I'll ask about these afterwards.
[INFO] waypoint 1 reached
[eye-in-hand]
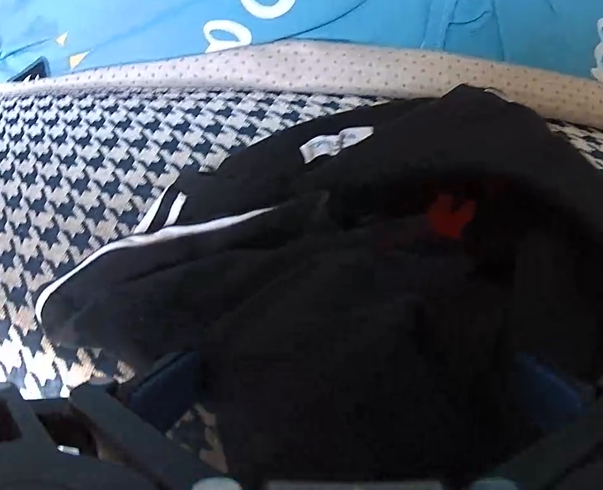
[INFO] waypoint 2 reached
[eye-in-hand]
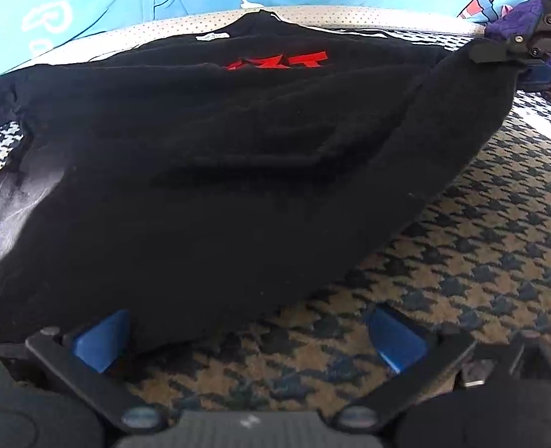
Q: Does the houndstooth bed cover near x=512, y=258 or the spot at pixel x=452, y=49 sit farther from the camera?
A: spot at pixel x=452, y=49
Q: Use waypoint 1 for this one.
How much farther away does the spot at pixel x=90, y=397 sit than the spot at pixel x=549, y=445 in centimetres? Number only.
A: 2.1
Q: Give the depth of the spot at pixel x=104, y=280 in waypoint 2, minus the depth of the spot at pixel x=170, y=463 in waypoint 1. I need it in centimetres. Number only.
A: 8.7
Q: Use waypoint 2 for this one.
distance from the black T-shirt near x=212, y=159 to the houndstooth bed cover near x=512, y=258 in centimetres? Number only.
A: 19.8
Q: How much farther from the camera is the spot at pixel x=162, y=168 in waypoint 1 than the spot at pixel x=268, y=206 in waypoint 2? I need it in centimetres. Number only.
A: 8.6
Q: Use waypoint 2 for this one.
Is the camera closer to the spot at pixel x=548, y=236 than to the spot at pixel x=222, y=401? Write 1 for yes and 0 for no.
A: 0
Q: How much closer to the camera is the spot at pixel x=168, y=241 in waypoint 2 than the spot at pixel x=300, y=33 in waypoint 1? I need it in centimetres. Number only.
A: 16.1
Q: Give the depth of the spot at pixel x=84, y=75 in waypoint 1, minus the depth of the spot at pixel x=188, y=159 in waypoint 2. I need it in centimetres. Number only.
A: 13.5
